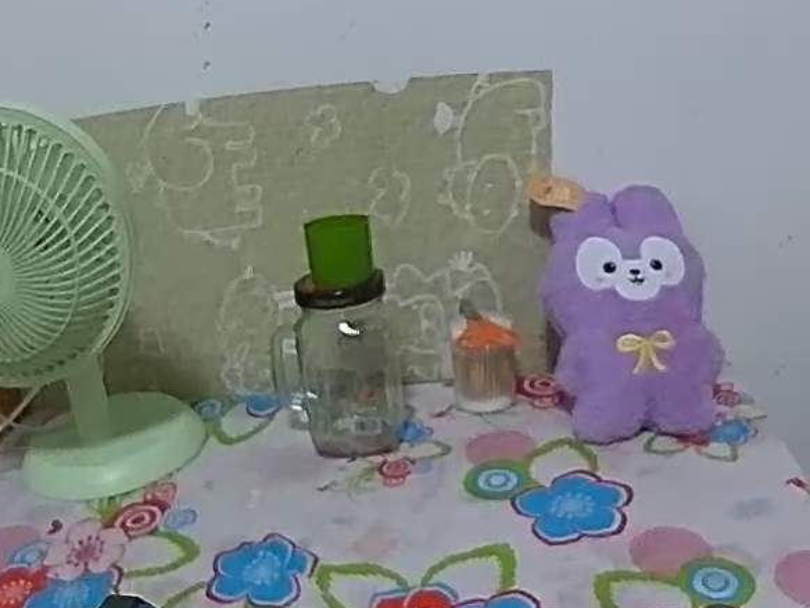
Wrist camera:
Of two statements, 'the plush is left of the centre' and 'the plush is right of the centre', which is false, the first or the second?
the first

If you kept only the pixel columns with index above width / 2, would the plush still be visible?
yes

